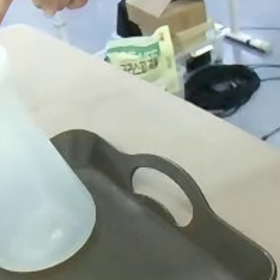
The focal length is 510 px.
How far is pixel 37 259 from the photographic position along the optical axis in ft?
1.290

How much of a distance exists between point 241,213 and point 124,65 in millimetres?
1658

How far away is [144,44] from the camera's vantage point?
2.073 metres

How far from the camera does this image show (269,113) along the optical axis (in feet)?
6.897

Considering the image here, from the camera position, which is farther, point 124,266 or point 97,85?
point 97,85

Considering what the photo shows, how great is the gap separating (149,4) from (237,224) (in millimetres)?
2004

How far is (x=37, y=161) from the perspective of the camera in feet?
1.221

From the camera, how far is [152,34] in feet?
7.532

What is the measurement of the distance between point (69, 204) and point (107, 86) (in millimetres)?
274

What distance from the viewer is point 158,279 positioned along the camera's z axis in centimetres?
37.1

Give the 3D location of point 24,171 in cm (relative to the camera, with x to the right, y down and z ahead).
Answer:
(-8.4, 2.2, 36.6)

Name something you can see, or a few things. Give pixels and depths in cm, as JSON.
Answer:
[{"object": "upright flask", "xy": [20, 179], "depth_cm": 36.6}]

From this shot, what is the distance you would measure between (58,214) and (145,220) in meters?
0.078

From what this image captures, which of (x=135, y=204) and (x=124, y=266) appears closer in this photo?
(x=124, y=266)

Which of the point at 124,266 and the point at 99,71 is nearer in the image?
the point at 124,266

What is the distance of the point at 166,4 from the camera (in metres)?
2.219

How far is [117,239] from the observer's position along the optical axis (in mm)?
414

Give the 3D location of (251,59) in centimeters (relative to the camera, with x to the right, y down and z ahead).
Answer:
(55.4, -41.0, 250.7)
